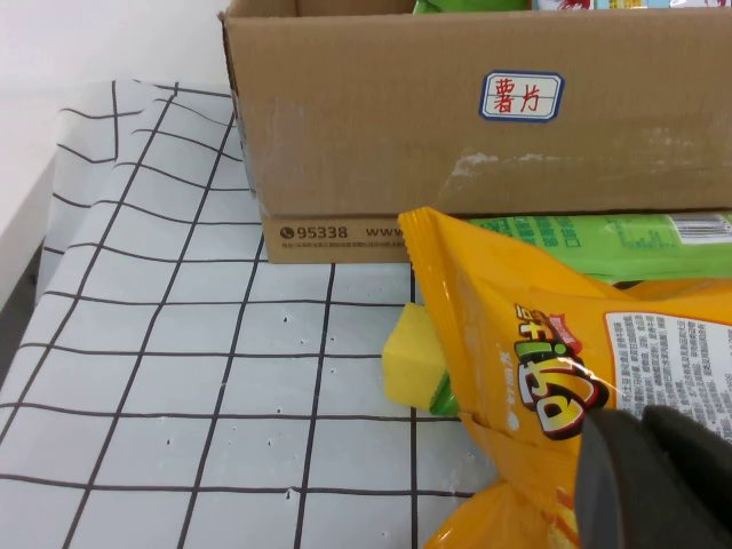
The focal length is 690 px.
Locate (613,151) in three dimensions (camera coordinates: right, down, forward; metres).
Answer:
(0.128, -0.067, 0.353)

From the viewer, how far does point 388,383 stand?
33.1 cm

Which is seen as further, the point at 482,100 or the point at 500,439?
the point at 482,100

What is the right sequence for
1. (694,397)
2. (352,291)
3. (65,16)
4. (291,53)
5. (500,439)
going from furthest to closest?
(65,16) → (352,291) → (291,53) → (500,439) → (694,397)

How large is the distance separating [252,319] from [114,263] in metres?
0.10

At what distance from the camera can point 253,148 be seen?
361 millimetres

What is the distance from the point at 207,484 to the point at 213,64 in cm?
38.0

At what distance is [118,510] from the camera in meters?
0.30

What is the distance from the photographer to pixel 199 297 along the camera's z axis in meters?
0.40

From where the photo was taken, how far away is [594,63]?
1.063ft

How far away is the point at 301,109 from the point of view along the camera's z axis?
13.54 inches

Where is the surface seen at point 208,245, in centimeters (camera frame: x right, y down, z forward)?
(-9.8, -2.4, 44.0)

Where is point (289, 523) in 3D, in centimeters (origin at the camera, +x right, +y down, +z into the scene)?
(-3.1, 10.1, 29.3)

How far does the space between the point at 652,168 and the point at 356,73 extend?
0.526 feet

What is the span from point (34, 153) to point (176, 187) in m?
0.12

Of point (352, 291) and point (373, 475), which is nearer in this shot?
point (373, 475)

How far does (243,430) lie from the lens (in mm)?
329

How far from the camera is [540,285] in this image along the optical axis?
0.23m

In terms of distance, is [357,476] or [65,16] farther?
[65,16]

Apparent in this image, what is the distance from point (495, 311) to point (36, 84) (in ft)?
1.68

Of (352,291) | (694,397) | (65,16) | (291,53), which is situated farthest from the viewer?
(65,16)

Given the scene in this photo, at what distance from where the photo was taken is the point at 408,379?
1.058ft

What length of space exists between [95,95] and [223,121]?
0.11 m
